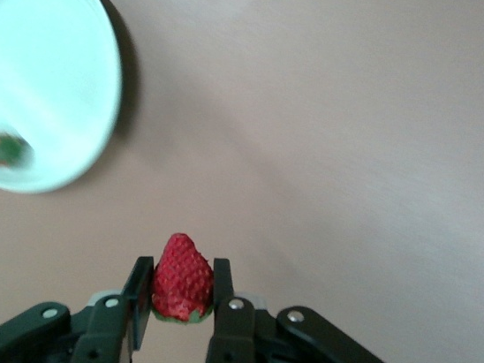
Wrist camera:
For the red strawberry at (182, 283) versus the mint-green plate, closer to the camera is the red strawberry.
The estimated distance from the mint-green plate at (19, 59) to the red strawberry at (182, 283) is 0.26 meters.
